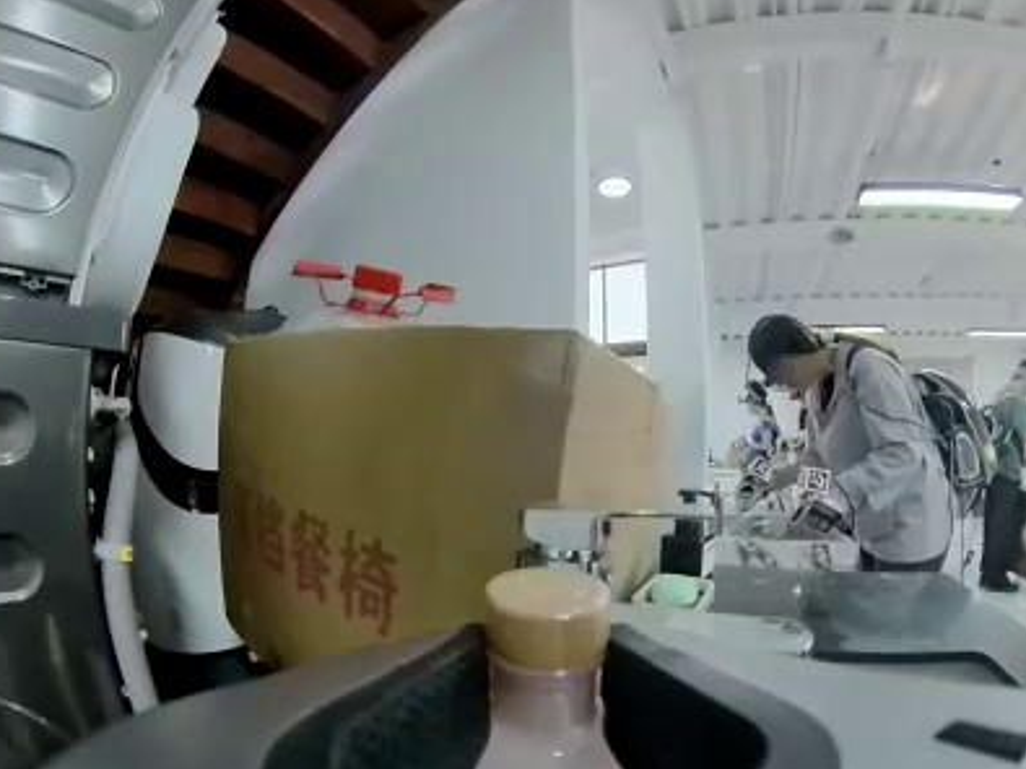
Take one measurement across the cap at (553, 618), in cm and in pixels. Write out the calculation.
Physical size ~ 3.1 cm
Edge pixels: (484, 618), (609, 618)
Size in pixels = 609 - 484 = 125 px
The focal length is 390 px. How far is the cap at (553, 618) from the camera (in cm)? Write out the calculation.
Distance = focal length * physical size / size in pixels = 390 * 3.1 / 125 = 9.7 cm
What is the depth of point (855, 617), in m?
0.377
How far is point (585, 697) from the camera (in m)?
0.093
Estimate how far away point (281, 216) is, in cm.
149.8
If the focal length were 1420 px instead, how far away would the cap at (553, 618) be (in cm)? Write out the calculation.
Distance = focal length * physical size / size in pixels = 1420 * 3.1 / 125 = 35.2 cm
